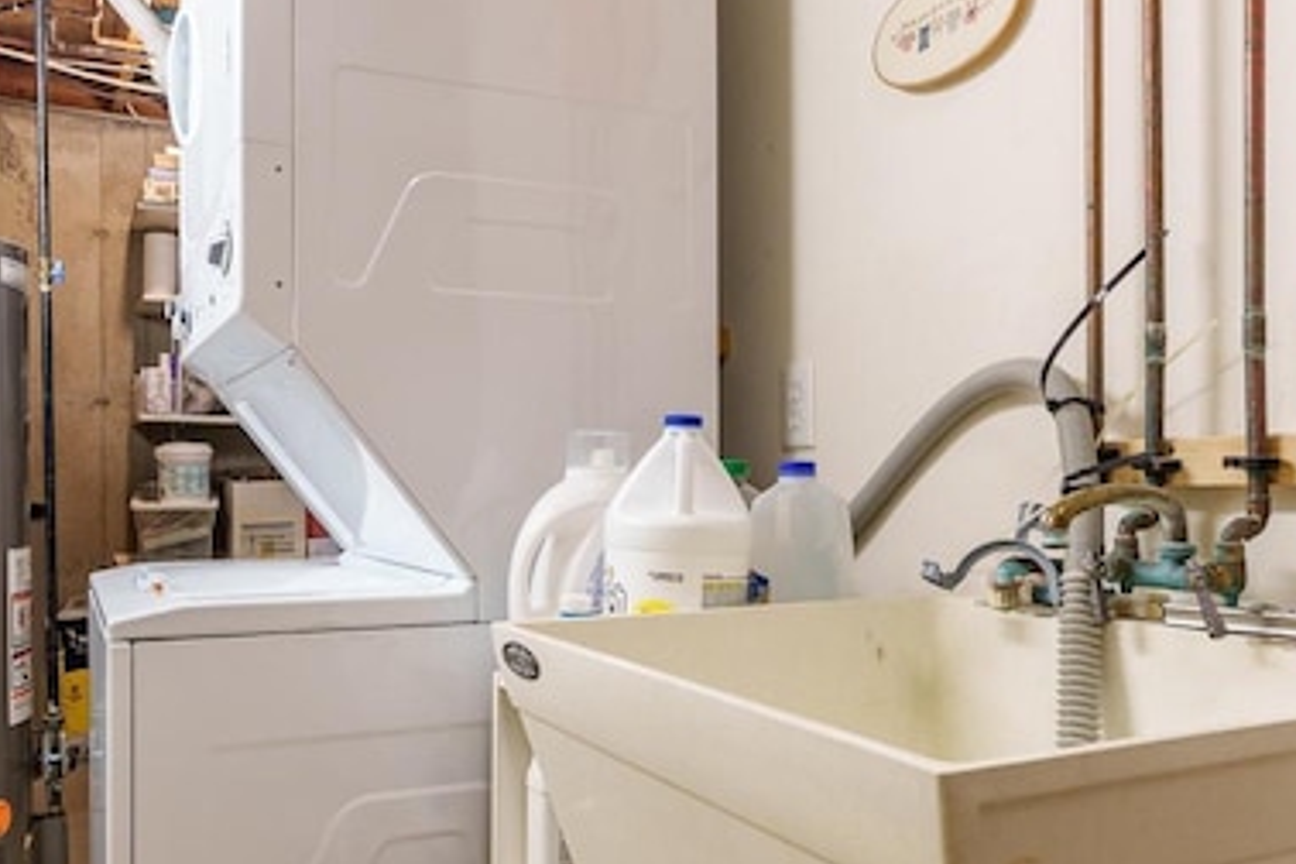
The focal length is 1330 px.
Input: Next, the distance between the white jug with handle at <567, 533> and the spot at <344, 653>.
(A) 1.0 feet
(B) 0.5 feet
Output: A
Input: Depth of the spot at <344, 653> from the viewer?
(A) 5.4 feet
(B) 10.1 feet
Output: A
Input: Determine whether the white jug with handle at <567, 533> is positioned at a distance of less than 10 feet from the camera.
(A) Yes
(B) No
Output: A
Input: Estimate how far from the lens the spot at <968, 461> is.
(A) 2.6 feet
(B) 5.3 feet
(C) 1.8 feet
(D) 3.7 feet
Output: B
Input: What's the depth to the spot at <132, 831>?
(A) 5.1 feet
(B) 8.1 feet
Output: A
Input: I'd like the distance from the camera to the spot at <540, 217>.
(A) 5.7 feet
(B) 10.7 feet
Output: A
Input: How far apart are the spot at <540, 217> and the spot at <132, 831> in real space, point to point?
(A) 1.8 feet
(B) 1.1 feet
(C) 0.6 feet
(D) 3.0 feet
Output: D
